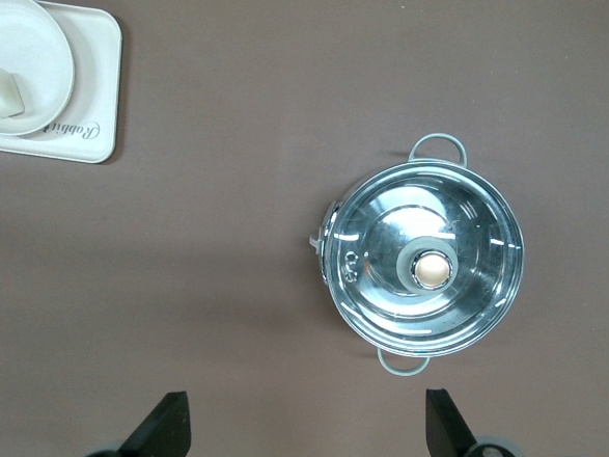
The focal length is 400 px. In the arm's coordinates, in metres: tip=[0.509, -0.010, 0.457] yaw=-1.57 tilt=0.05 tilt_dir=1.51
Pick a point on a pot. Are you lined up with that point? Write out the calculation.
Pot: at (423, 270)
Spot straight below the gripper: (336, 268)
Error right in the image ≈ 0.098 m
Error up in the image ≈ 0.005 m
Image right, in the arm's axes = (cos(yaw), sin(yaw)) = (cos(-1.57), sin(-1.57)) = (0.001, -1.000)
Image up, in the arm's axes = (-sin(yaw), cos(yaw)) = (1.000, 0.001)
Move = error right · image right + error up · image up = 0.098 · (0.001, -1.000) + 0.005 · (1.000, 0.001) = (0.005, -0.098) m
Target = tip + move = (0.509, -0.010) + (0.005, -0.098) = (0.514, -0.108) m
Distance to move = √(0.005² + (-0.098)²) = 0.098 m
Lined up (within 0.02 m)? 0.098 ≥ 0.02, so no
